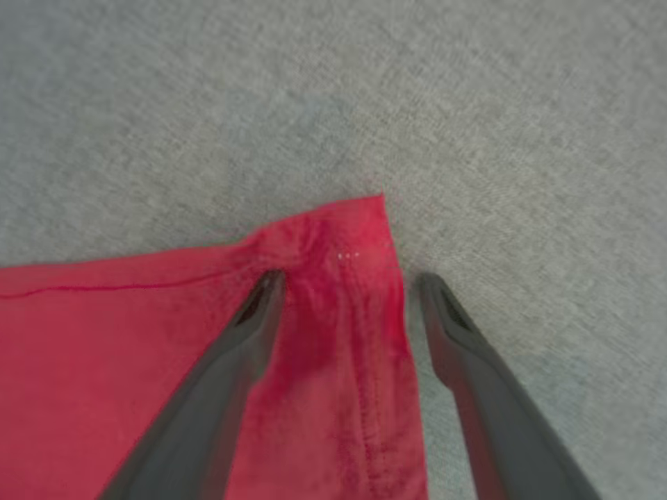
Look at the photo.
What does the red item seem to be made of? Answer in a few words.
Woven fabric with stitched hems

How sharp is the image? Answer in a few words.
Somewhat soft and grainy

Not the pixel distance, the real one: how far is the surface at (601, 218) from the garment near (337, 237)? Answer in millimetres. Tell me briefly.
From the surface at (601, 218) to the garment near (337, 237) it is 79 millimetres.

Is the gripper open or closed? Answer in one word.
Open

